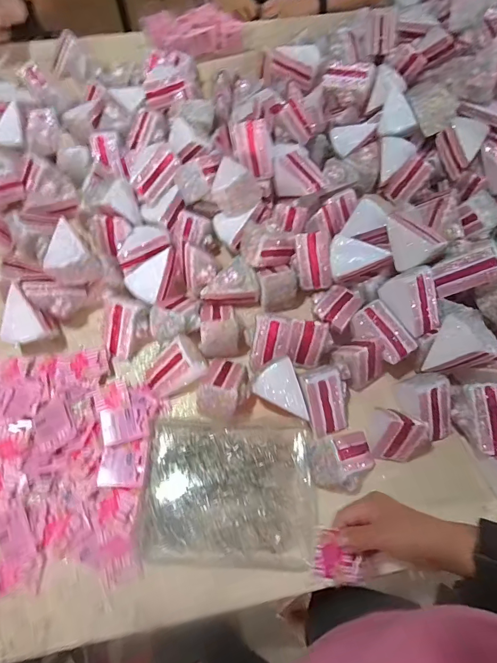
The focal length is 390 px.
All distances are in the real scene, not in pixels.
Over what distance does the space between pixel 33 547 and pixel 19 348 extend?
0.283m

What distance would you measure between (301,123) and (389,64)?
0.259 m

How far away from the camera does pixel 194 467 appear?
1.731 ft

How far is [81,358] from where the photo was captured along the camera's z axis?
57.9 centimetres

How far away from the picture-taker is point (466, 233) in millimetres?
615

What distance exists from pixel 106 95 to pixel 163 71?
0.445 feet

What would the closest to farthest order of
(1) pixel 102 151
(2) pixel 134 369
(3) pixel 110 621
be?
(3) pixel 110 621
(2) pixel 134 369
(1) pixel 102 151

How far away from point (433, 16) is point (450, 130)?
47.0 cm

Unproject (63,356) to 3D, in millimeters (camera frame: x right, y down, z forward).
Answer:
(-283, 39, 594)

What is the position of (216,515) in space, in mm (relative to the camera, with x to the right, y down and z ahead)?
(-41, 240, 505)

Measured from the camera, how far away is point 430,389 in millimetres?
530

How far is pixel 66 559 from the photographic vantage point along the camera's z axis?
1.562 feet

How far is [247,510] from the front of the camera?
509 mm

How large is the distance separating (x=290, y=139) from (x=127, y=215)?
32.8cm

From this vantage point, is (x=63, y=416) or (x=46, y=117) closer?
(x=63, y=416)

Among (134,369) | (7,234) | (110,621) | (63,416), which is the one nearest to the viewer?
(110,621)

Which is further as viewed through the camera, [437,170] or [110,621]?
[437,170]

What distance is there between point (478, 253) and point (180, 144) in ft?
1.668

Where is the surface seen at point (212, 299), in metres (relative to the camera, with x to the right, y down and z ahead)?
(-0.056, -0.050, 0.603)

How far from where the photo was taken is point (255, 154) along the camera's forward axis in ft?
2.056

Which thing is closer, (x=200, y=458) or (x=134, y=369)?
(x=200, y=458)

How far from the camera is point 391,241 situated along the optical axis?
1.947ft

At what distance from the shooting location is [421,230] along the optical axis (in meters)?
0.576
